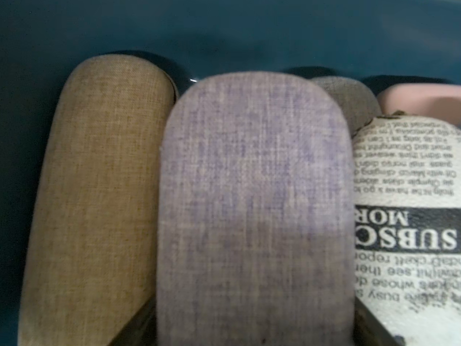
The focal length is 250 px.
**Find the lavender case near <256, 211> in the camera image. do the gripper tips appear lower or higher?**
lower

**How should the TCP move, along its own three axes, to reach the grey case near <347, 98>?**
0.053 meters to the right; 0.056 meters up; 0.075 meters forward

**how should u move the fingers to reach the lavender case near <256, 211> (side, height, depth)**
0.001 meters to the right; 0.045 meters up; 0.006 meters back

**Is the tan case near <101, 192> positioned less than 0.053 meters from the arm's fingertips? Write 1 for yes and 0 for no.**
0

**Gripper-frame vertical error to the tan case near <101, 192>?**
0.024 meters up

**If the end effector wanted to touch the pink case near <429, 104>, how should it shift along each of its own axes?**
0.107 meters to the right; 0.051 meters up; 0.085 meters forward

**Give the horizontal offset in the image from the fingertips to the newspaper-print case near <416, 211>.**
0.059 meters to the right

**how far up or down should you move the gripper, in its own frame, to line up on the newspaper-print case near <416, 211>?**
0.033 meters up

